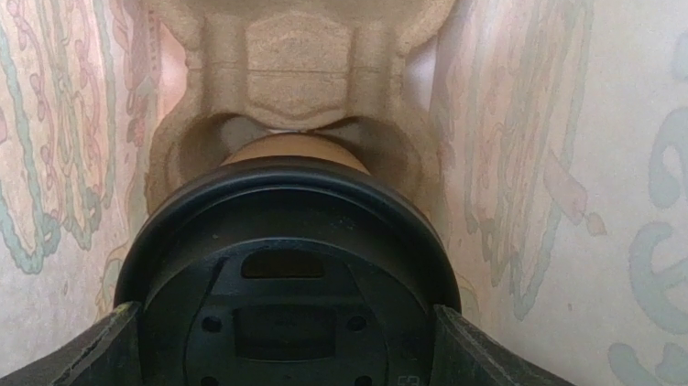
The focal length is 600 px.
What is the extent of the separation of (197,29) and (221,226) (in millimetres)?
103

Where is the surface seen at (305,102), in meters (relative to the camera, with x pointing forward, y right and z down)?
(0.221, -0.015, -0.032)

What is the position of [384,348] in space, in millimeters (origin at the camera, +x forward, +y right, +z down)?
(138, 9, 36)

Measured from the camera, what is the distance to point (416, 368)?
0.141m

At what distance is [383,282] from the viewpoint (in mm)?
131

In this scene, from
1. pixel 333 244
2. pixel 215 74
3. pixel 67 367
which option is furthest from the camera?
pixel 215 74

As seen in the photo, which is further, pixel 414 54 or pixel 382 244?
pixel 414 54

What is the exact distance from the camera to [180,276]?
12.6cm

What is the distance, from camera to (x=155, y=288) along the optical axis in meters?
0.130

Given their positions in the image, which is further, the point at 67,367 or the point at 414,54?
the point at 414,54

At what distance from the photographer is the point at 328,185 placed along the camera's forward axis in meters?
0.140

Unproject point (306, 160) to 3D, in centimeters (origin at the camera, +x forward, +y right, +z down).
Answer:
(14.3, -0.9, -0.7)

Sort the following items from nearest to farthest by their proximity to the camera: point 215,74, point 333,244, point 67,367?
1. point 67,367
2. point 333,244
3. point 215,74

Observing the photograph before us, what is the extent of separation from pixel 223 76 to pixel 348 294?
11.7cm

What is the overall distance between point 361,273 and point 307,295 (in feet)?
0.043

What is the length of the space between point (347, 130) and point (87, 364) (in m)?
0.148

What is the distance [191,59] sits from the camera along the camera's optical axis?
0.216m

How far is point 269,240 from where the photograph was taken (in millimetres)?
125

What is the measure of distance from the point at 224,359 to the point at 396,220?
5.2 centimetres

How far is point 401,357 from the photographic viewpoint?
139mm

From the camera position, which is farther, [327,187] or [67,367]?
[327,187]

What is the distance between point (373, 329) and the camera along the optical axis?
0.447 feet

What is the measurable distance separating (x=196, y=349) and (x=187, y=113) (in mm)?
114
